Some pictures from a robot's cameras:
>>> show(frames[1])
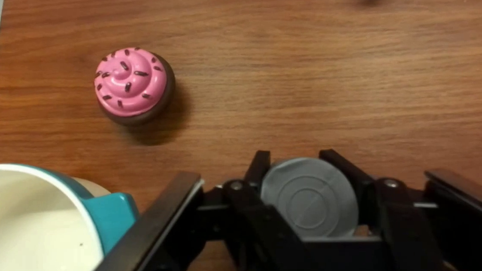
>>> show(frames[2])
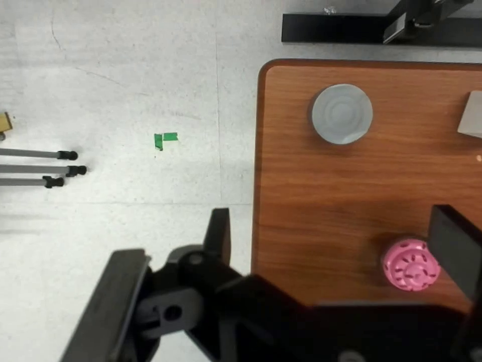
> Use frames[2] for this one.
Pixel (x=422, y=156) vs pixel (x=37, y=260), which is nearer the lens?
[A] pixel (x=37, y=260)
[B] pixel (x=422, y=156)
[B]
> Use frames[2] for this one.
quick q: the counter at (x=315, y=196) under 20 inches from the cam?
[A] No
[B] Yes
[B]
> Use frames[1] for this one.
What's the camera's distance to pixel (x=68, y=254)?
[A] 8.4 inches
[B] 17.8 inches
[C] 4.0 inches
[A]
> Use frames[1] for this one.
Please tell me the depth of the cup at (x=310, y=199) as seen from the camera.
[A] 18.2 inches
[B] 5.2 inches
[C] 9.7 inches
[B]
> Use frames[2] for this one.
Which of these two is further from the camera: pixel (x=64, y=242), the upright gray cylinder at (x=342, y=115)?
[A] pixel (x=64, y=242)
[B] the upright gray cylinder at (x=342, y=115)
[A]
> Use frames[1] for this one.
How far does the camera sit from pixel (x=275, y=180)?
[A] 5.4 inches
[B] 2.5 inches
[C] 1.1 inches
[A]
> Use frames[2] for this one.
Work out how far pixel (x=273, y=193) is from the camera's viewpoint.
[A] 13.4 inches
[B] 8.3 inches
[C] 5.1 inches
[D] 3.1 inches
[A]
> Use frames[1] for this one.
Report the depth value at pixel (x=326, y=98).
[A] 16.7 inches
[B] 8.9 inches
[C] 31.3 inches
[B]
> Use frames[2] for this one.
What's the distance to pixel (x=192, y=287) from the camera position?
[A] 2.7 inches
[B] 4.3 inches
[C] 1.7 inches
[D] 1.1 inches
[B]
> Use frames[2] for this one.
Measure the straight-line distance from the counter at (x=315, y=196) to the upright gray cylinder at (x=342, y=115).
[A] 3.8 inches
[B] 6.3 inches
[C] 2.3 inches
[A]
